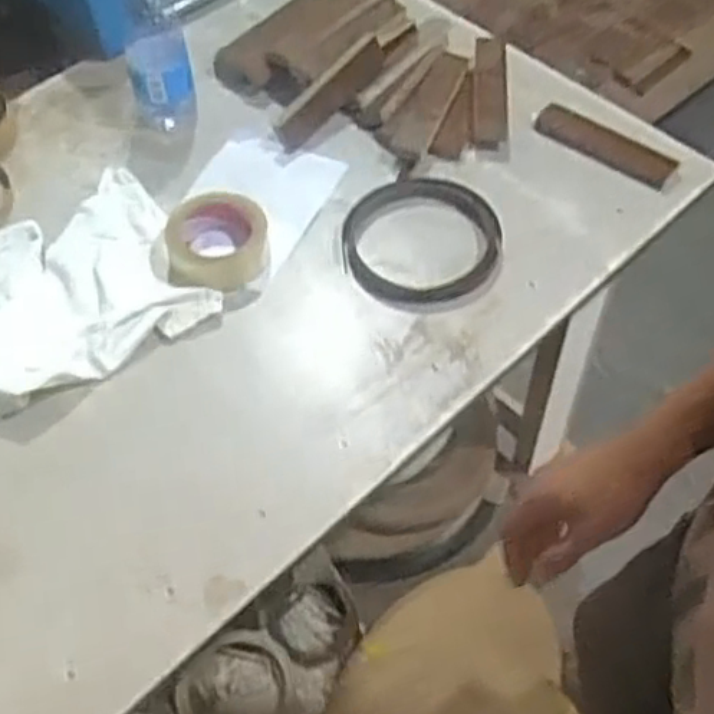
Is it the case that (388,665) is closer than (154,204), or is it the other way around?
(154,204)

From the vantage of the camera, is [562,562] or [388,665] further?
[388,665]

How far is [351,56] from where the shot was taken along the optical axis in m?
1.140

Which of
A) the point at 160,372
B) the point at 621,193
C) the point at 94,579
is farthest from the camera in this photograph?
the point at 621,193

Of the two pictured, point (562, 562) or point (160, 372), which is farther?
point (160, 372)

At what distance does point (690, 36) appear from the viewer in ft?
7.354

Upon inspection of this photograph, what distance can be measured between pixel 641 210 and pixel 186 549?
614mm

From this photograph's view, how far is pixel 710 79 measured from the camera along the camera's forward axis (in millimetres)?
2410

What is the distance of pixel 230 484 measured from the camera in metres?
0.843

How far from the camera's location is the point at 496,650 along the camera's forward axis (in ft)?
4.297

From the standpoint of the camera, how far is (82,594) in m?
0.792

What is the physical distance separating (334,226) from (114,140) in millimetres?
311

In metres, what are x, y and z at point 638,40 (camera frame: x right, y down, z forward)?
(0.676, -0.759, 2.208)

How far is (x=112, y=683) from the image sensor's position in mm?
753

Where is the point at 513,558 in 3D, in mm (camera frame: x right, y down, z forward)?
(134, 172, 793)

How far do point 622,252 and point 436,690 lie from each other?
66.3 cm

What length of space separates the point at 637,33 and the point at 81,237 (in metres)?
1.687

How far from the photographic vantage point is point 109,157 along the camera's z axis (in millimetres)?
1115

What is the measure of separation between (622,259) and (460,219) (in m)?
0.183

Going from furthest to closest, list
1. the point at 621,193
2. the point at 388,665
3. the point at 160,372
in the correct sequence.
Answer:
the point at 388,665 > the point at 621,193 > the point at 160,372

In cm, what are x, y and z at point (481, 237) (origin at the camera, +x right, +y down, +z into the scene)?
(13.8, -13.1, 101.9)

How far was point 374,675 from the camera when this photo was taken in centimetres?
127.2

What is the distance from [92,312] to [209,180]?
22.5cm
